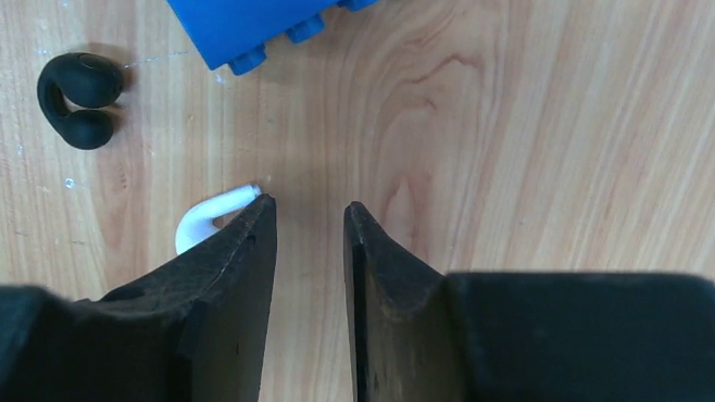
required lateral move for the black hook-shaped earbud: Left
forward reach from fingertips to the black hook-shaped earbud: 10 millimetres
